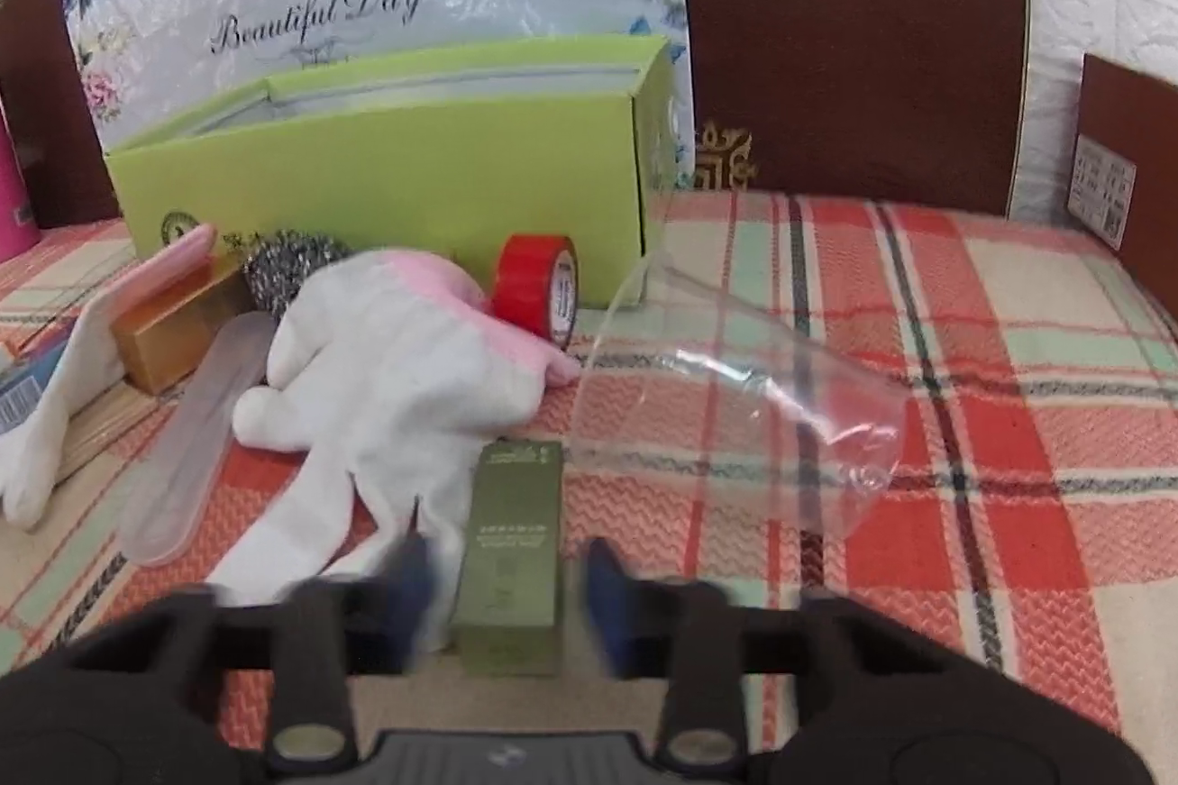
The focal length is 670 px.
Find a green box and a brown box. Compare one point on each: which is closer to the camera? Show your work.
Green box: pixel (510, 594), depth ~ 14.5 cm
Brown box: pixel (165, 338), depth ~ 25.9 cm
Comparison: 14.5 < 25.9
Answer: green box
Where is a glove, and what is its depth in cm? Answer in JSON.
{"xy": [395, 378], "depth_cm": 19.2}
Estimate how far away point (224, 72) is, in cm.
42.5
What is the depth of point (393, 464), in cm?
18.6
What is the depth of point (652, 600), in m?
0.09
